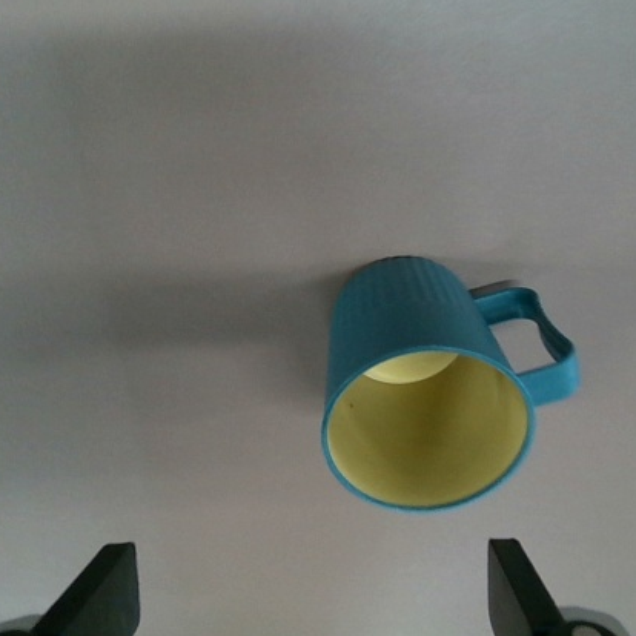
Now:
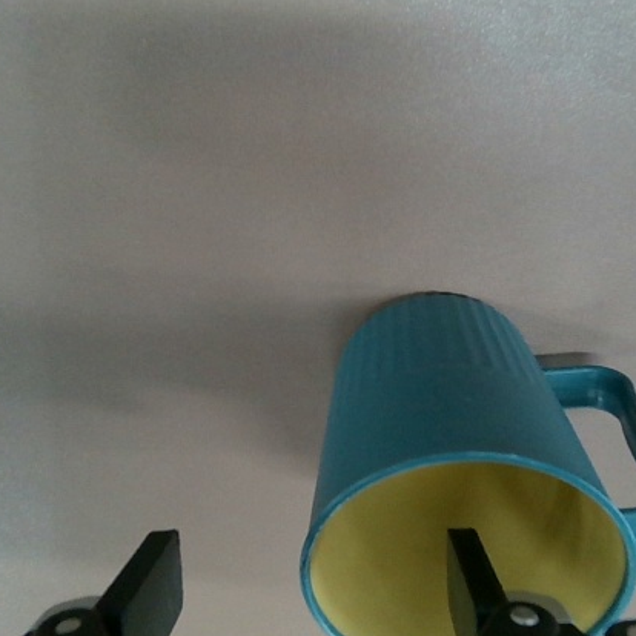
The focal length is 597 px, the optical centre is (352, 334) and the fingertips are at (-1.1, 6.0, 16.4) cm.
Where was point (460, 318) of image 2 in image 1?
[406, 272]
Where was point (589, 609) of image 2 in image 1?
[513, 444]
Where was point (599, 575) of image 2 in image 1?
[516, 420]
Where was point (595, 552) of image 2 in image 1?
[511, 406]
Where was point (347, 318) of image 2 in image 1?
[331, 286]
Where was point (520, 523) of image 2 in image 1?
[463, 400]
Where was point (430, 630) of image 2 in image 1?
[419, 483]
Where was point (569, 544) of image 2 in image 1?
[498, 408]
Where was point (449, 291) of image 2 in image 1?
[398, 254]
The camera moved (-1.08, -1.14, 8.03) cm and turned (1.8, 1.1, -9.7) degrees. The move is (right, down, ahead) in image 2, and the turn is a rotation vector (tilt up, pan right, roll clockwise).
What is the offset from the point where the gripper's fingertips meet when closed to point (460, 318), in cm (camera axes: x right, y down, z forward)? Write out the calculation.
In image 1: (406, 272)
Lens distortion: small
Without the rotation = (406, 272) rotated by (-1.8, -1.1, 9.7) degrees = (402, 300)
Parallax in x = 402 - 460 = -58 px
Pixels from centre = 402 - 352 = 50 px
Depth = (focal length * move right - pixels from centre * move ahead) / parallax = (597 * (-1.08) - 50 * 8.03) / (-58) = (-644.76 - 401.5) / (-58) = -1046.26 / (-58) = 18.0 cm
Right of the camera = (x - centre x) * depth / focal length = (460 - 352) * 18.0 / 597 = 3.3 cm
Down from the camera = (y - centre y) * depth / focal length = (318 - 334) * 18.0 / 597 = -0.5 cm
Offset = (right, down, depth) - fingertips = (3.3, -0.5, 18.0) - (-1.1, 6.0, 16.4) = (4.4, -6.5, 1.6) cm
Would the fingertips close on that exact spot? no
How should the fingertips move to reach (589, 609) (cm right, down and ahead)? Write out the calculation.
In image 1: (513, 444)
Lens distortion: small
Without the rotation = (513, 444) rotated by (-1.8, -1.1, 9.7) degrees = (479, 488)
Parallax in y = 488 - 609 = -121 px
Pixels from centre = 488 - 334 = 154 px
Depth = (focal length * move down - pixels from centre * move ahead) / parallax = (597 * (-1.14) - 154 * 8.03) / (-121) = (-680.58 - 1236.62) / (-121) = -1917.2 / (-121) = 15.8 cm
Right of the camera = (x - centre x) * depth / focal length = (589 - 352) * 15.8 / 597 = 6.3 cm
Down from the camera = (y - centre y) * depth / focal length = (609 - 334) * 15.8 / 597 = 7.3 cm
Offset = (right, down, depth) - fingertips = (6.3, 7.3, 15.8) - (-1.1, 6.0, 16.4) = (7.4, 1.3, -0.6) cm
Would the fingertips close on that exact spot? no
